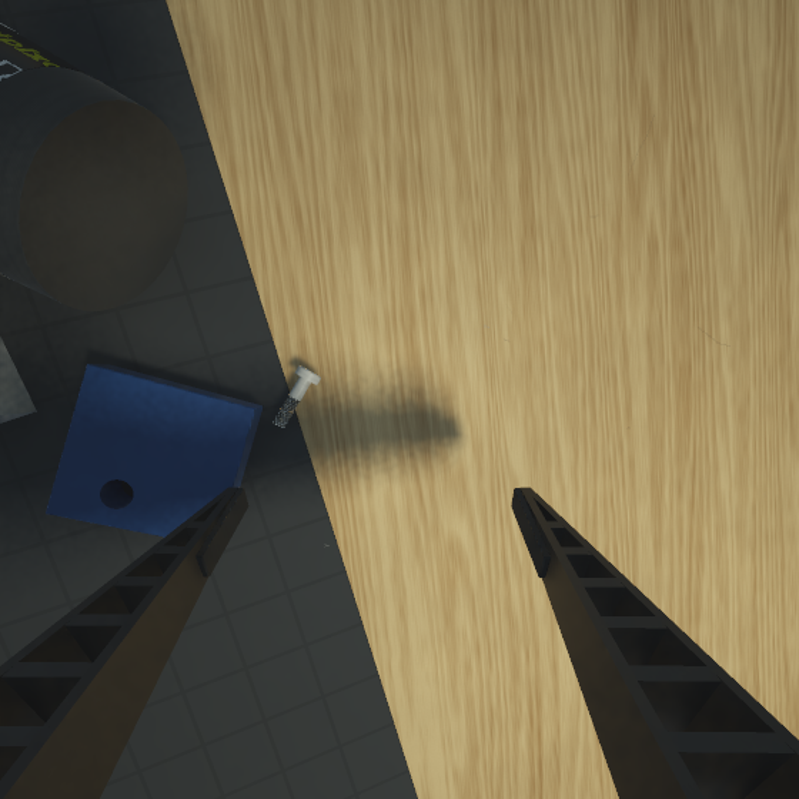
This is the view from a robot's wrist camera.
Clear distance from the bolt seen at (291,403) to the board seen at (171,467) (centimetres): 0.7 centimetres
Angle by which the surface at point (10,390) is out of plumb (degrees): 0 deg
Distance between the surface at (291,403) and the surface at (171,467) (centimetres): 5.5 centimetres
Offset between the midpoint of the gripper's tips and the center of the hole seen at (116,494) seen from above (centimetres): 10.6 centimetres
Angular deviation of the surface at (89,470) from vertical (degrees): 90 deg
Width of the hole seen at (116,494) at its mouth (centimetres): 1.2 centimetres
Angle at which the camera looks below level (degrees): 80 deg
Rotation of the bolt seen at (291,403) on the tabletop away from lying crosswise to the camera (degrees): 59 deg
